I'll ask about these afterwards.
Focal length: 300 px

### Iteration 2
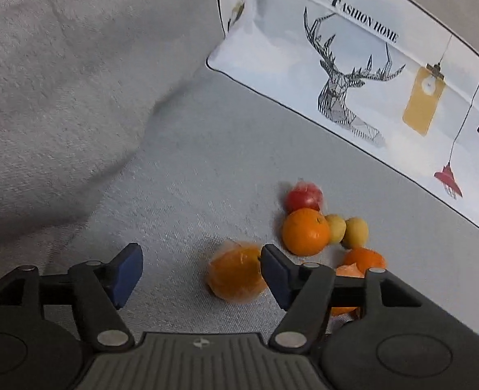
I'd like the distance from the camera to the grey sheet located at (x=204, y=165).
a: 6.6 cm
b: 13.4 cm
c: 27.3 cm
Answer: c: 27.3 cm
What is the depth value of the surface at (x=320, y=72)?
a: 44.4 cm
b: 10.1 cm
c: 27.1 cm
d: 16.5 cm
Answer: a: 44.4 cm
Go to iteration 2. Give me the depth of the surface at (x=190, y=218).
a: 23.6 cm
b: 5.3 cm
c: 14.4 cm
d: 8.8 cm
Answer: a: 23.6 cm

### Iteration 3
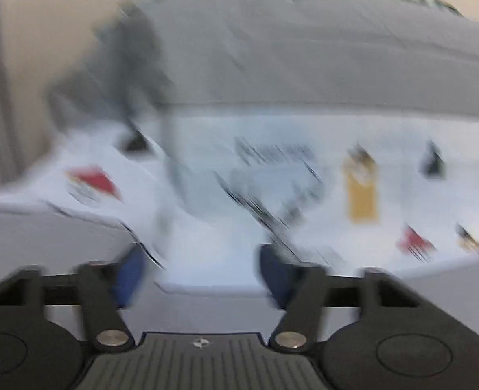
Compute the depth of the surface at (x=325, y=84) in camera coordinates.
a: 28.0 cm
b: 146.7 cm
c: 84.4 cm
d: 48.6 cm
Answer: d: 48.6 cm
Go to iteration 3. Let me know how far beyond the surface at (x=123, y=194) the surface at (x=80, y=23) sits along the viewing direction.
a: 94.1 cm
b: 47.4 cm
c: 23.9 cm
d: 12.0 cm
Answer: c: 23.9 cm

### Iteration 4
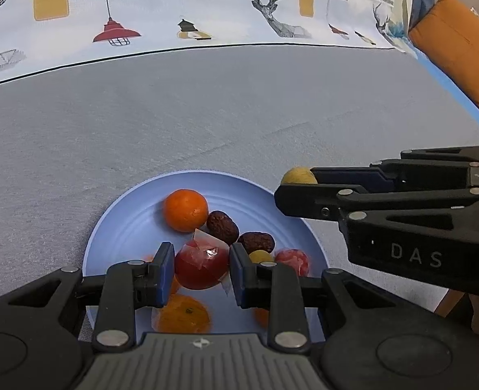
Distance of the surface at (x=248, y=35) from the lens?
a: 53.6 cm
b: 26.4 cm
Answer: a: 53.6 cm
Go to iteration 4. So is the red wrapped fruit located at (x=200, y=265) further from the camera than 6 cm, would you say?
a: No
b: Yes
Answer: b: Yes
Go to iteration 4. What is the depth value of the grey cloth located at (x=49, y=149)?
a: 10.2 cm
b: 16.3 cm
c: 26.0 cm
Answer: c: 26.0 cm
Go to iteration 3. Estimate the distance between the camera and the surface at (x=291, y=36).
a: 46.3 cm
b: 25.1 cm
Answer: a: 46.3 cm
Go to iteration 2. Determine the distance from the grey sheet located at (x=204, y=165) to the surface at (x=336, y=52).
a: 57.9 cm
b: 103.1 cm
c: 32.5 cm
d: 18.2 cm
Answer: c: 32.5 cm
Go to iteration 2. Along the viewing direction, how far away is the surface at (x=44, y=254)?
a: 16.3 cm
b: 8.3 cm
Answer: a: 16.3 cm
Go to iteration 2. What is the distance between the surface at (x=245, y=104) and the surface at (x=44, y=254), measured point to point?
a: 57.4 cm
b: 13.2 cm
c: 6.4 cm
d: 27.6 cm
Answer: d: 27.6 cm
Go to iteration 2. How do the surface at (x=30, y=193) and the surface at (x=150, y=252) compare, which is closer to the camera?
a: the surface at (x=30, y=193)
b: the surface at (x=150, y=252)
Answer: a: the surface at (x=30, y=193)
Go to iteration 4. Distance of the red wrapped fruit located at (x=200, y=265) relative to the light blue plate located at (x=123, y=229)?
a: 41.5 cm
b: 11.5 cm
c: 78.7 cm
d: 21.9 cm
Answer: b: 11.5 cm
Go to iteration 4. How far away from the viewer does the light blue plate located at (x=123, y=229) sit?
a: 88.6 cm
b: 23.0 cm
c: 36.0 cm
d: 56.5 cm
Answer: b: 23.0 cm
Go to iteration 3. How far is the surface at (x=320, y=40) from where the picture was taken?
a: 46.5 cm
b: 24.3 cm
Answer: a: 46.5 cm
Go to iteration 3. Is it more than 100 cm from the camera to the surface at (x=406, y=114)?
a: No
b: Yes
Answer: a: No
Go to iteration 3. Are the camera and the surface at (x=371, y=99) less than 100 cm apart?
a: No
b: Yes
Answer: b: Yes
